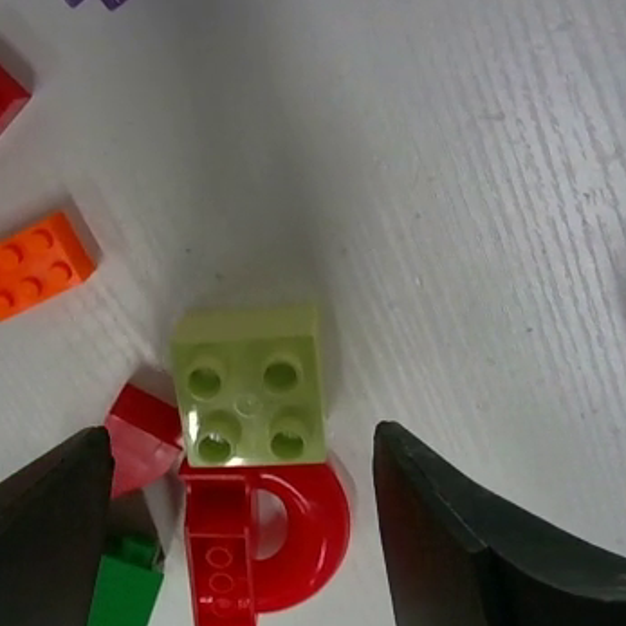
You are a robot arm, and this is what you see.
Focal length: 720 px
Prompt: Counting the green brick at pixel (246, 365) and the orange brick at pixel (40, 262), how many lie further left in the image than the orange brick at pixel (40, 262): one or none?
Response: none

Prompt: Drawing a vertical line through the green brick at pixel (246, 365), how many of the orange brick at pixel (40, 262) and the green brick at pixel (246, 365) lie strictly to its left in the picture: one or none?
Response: one

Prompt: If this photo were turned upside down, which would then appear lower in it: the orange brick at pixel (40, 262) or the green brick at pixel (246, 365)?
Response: the orange brick

